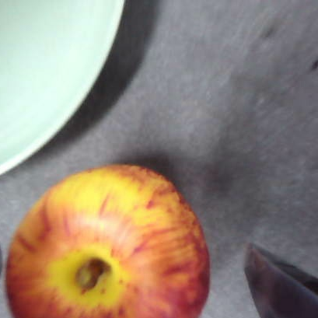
> how far away is the apple at (107,264) from the camera in this shot
A) 0.218m B) 0.113m C) 0.422m
B) 0.113m
> Could you tell me how far to the left or right the apple at (107,264) is from the fingers?
left 0.006m
